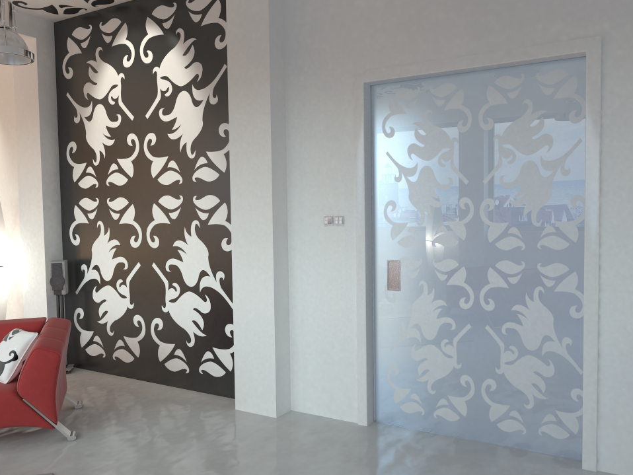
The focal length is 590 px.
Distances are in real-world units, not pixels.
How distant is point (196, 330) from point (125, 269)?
1012mm

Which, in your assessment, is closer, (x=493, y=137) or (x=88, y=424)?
(x=493, y=137)

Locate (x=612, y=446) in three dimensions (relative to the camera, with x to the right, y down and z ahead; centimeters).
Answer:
(174, 123, 343)

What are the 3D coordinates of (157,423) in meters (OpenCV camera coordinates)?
(-1.19, 1.39, 4.37)

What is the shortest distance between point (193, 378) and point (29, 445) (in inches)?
57.6

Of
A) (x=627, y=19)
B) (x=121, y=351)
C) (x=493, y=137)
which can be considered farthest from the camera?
(x=121, y=351)

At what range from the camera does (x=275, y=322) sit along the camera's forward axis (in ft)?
14.6

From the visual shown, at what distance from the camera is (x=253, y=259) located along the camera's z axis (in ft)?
14.8

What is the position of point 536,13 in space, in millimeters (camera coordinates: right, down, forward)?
(1327, -1352, 3541)

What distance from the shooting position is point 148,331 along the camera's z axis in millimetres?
5427

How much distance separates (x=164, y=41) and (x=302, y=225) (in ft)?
7.00

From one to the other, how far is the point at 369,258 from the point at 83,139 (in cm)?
327

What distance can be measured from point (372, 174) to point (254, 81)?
1.13 m

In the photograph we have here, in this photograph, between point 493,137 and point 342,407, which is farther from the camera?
point 342,407

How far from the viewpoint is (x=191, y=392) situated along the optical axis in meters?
5.14

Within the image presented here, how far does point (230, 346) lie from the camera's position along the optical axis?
492cm

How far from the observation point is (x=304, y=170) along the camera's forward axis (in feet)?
14.6

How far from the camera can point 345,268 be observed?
4.31 meters

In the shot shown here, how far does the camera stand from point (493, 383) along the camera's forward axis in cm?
387

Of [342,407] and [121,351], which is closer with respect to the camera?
[342,407]

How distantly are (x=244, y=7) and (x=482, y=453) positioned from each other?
358cm

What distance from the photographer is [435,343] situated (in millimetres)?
4070

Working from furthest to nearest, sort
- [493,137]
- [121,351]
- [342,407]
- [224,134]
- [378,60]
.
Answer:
[121,351]
[224,134]
[342,407]
[378,60]
[493,137]
